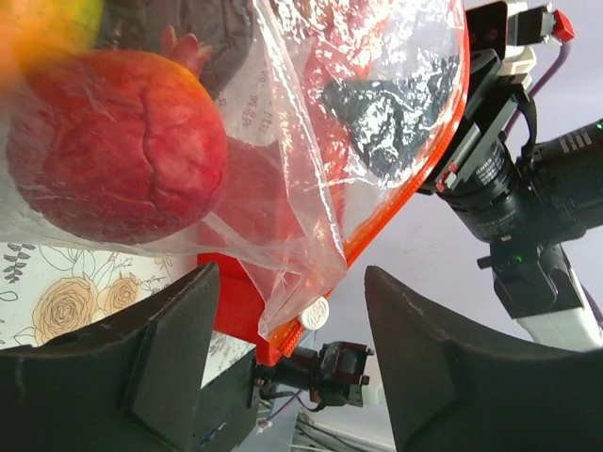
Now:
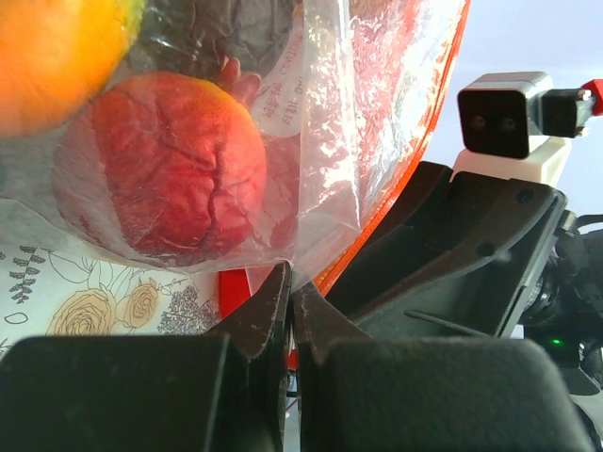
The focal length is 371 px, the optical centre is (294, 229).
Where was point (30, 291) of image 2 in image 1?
[21, 273]
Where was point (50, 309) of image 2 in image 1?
[37, 291]
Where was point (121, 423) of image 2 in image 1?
on the gripper
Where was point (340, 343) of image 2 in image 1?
on the gripper
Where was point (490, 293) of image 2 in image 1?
moved
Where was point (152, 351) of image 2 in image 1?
on the gripper
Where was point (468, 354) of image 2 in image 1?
on the gripper
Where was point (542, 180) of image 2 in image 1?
moved
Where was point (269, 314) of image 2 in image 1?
on the gripper
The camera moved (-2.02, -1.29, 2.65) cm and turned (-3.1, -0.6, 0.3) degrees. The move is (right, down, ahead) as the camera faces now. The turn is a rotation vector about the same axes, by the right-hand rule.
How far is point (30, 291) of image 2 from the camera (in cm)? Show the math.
Match in image 1: (21, 273)
Lens distortion: small
Corrected for the turn = (21, 273) rotated by (3.1, 0.6, -0.3) degrees = (28, 254)
Parallax in y = 254 - 291 = -37 px
Pixels from centre = 254 - 229 = 25 px
Depth = (focal length * move down - pixels from centre * move ahead) / parallax = (371 * (-1.29) - 25 * 2.65) / (-37) = (-478.59 - 66.25) / (-37) = -544.84 / (-37) = 14.7 cm
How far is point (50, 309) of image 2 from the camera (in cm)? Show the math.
Match in image 1: (37, 291)
Lens distortion: small
Corrected for the turn = (37, 291) rotated by (3.1, 0.6, -0.3) degrees = (45, 271)
Parallax in y = 271 - 309 = -38 px
Pixels from centre = 271 - 229 = 42 px
Depth = (focal length * move down - pixels from centre * move ahead) / parallax = (371 * (-1.29) - 42 * 2.65) / (-38) = (-478.59 - 111.3) / (-38) = -589.89 / (-38) = 15.5 cm
